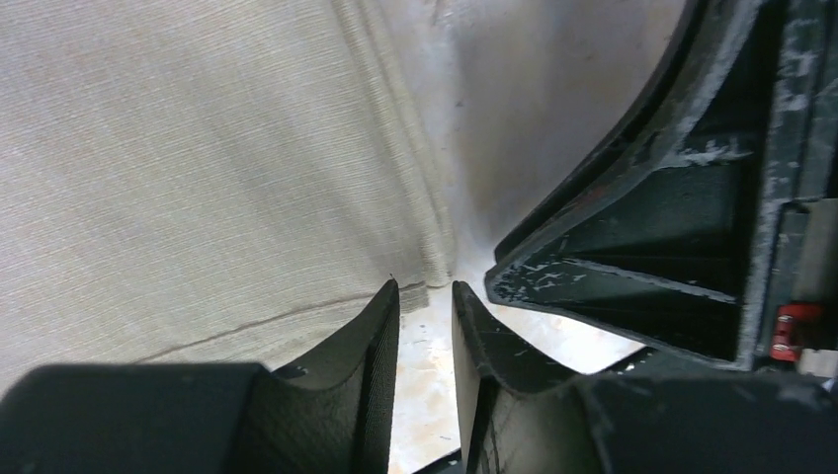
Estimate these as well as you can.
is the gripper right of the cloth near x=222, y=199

Yes.

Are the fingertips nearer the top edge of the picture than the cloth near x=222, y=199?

No.

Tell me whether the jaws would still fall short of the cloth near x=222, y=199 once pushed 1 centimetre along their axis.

Yes.

